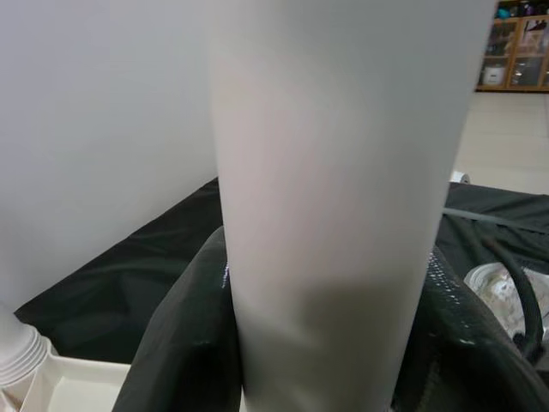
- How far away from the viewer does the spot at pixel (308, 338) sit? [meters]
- 0.056 m
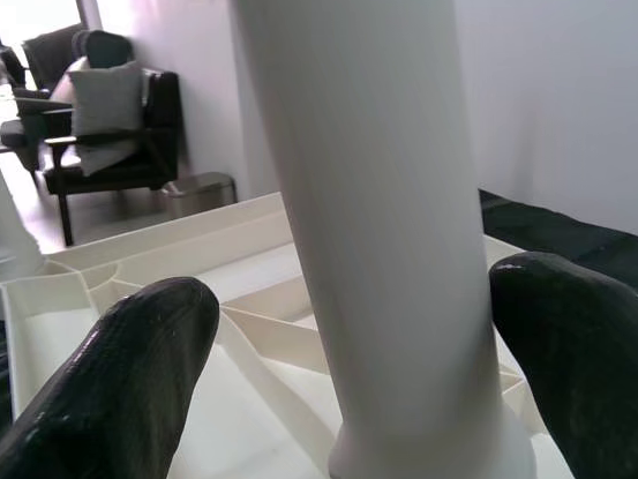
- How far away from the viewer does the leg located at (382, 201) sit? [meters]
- 0.071 m
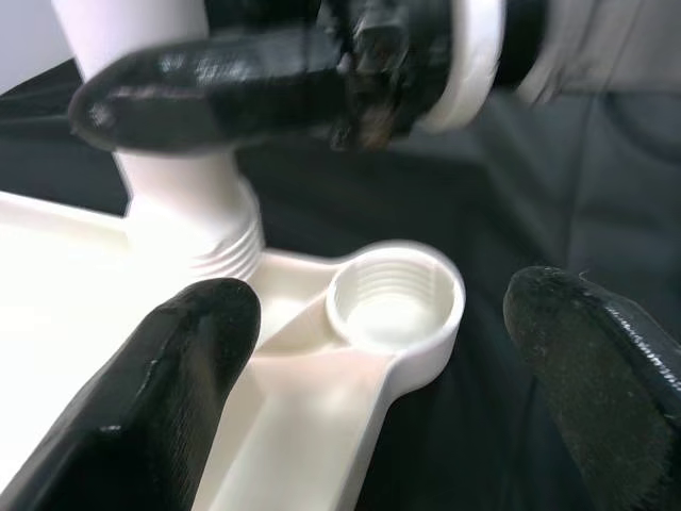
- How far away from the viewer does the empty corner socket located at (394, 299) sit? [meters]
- 0.205 m
